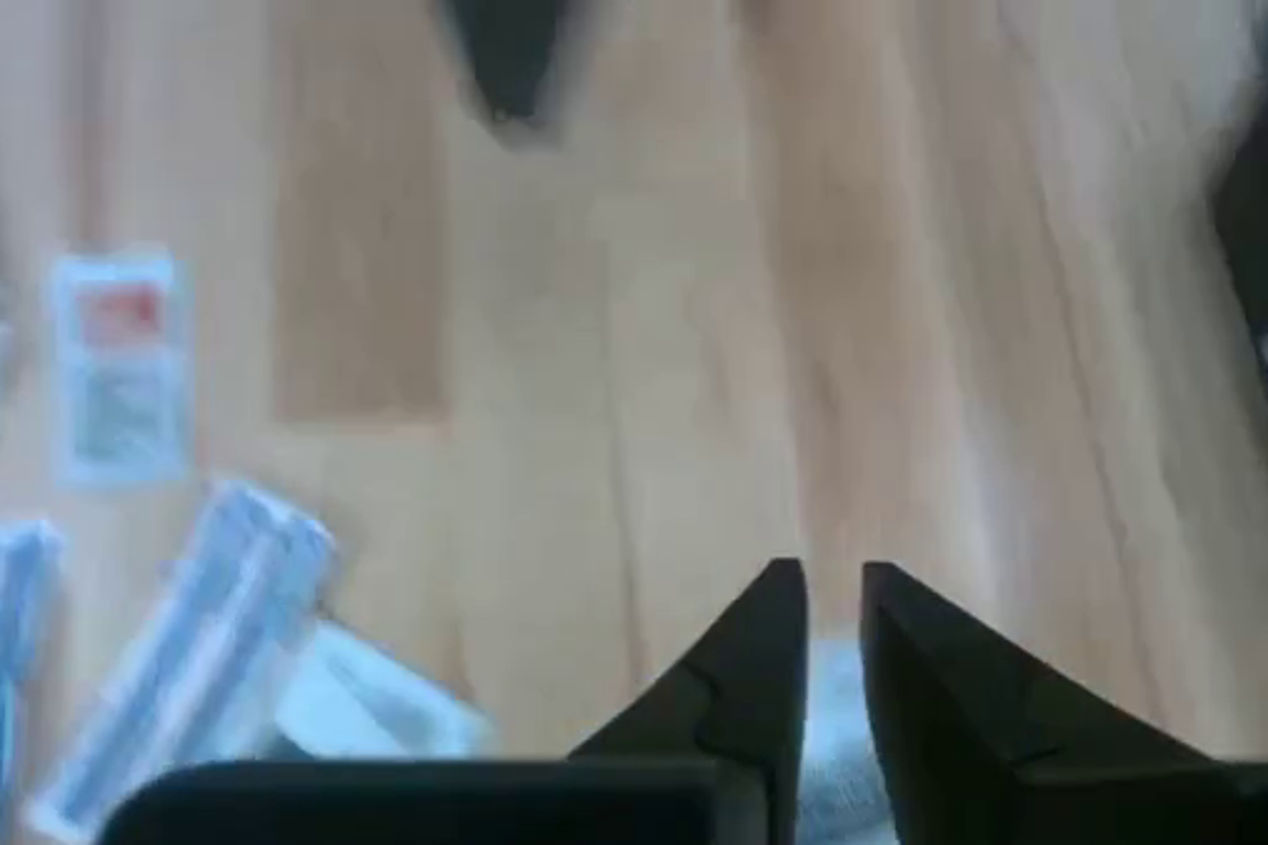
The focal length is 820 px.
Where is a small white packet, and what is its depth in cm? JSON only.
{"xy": [118, 303], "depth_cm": 21.1}
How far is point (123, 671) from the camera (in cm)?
19.3
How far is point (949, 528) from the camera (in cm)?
20.4
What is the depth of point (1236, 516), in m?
0.205
